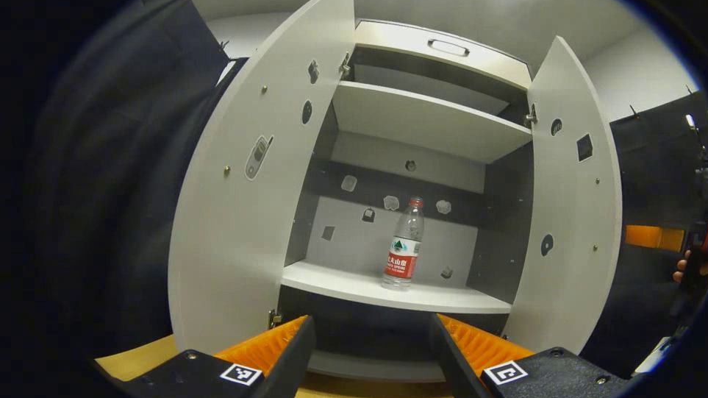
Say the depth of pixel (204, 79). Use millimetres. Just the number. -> 813
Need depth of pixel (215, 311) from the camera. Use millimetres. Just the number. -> 179
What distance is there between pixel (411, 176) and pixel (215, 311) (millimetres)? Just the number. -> 612
